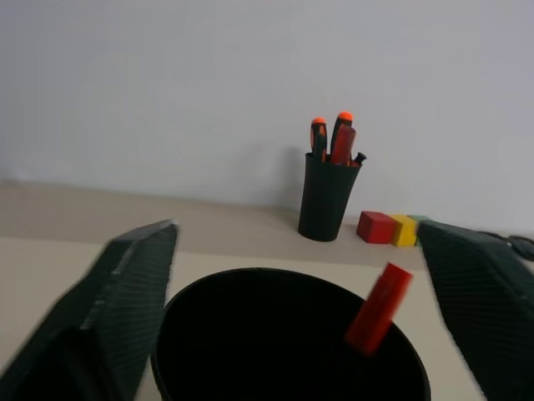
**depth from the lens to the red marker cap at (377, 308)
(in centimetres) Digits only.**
13

